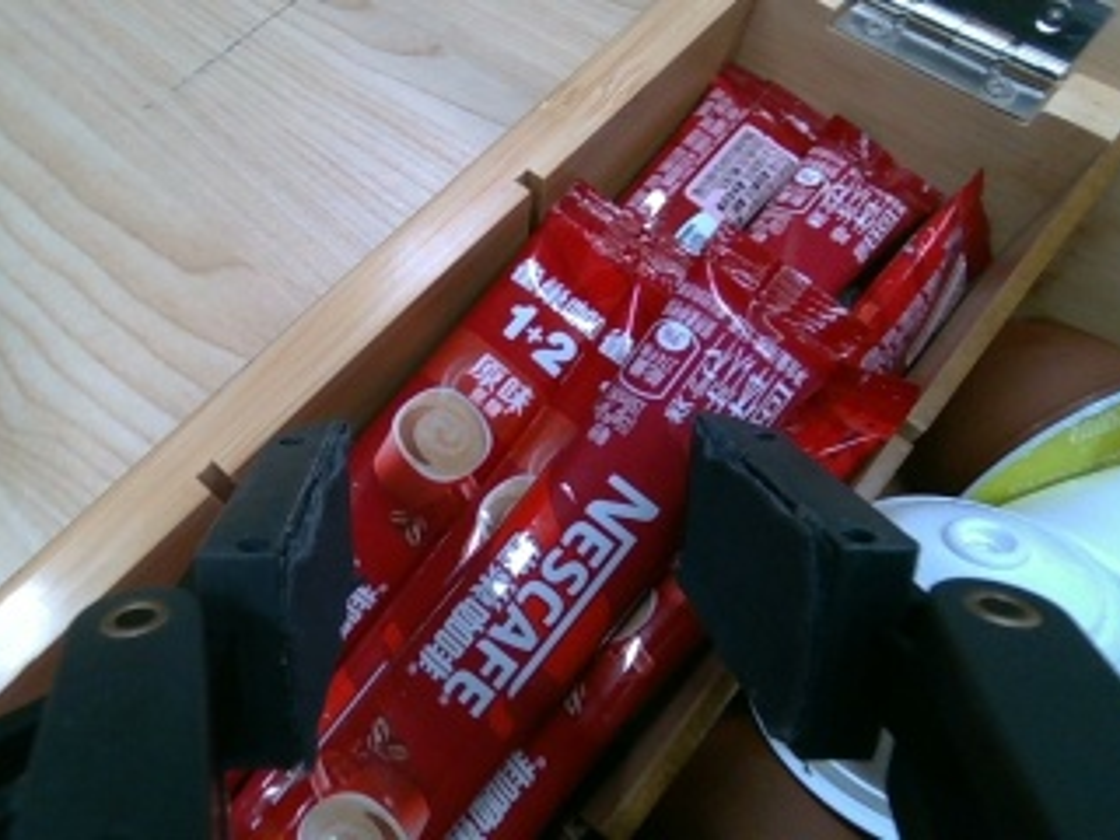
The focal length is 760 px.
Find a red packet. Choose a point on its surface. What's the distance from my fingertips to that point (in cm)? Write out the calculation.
Where the fingertips would meet: pixel (517, 464), depth ~ 11.2 cm
Red packet: pixel (729, 159), depth ~ 15.2 cm
Forward = object depth - fingertip depth = 15.2 - 11.2 = 4.0 cm
Right of the fingertips ~ 4.6 cm
Down from the fingertips ~ -5.9 cm
Total distance = sqrt(forward**2 + right**2 + down**2) = sqrt(4.0**2 + 4.6**2 + (-5.9)**2) = 8.5 cm
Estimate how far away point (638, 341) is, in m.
0.119
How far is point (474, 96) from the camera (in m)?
0.234
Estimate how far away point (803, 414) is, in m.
0.115
